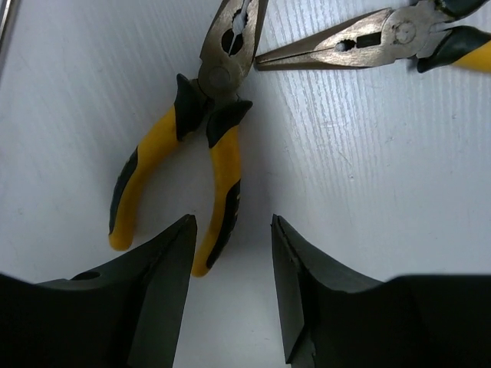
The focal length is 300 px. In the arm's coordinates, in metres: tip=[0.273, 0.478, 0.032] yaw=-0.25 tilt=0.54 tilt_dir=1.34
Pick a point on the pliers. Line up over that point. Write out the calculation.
Pliers: pixel (209, 97)
Where the gripper would land: (233, 220)
Error right in the image ≈ -0.010 m
Error up in the image ≈ 0.059 m
Image right, in the arm's axes = (cos(yaw), sin(yaw)) = (cos(-0.25), sin(-0.25)) = (0.969, -0.247)
Image up, in the arm's axes = (-sin(yaw), cos(yaw)) = (0.247, 0.969)
Move = error right * image right + error up * image up = -0.010 * (0.969, -0.247) + 0.059 * (0.247, 0.969) = (0.005, 0.060) m
Goal = tip + move = (0.273, 0.478) + (0.005, 0.060) = (0.278, 0.538) m
Length of the move = sqrt(0.005^2 + 0.060^2) = 0.060 m
Lined up already (within 0.02 m)? 0.060 >= 0.02, so no
